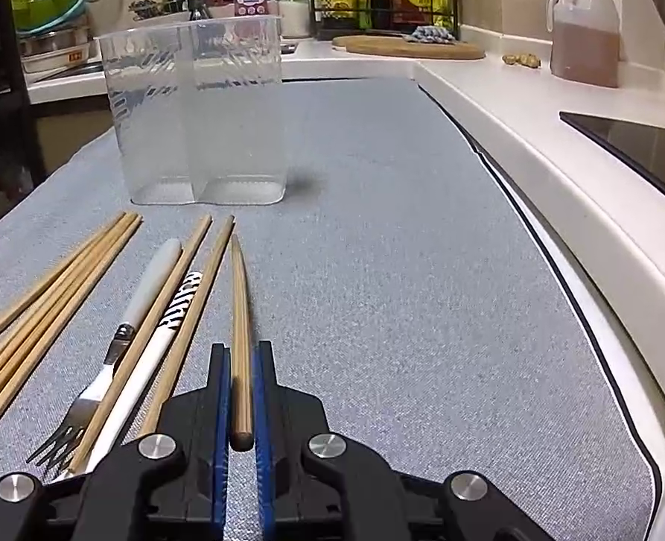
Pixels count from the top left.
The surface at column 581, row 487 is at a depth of 158 mm.
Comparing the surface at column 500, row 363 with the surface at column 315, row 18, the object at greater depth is the surface at column 315, row 18.
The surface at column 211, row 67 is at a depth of 316 mm.
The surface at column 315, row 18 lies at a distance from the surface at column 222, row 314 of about 1165 mm.
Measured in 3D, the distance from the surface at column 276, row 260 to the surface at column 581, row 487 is 228 mm.
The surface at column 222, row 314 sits 253 mm from the camera.
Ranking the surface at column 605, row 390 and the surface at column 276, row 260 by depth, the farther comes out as the surface at column 276, row 260.
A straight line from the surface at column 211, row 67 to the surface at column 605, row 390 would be 338 mm long.
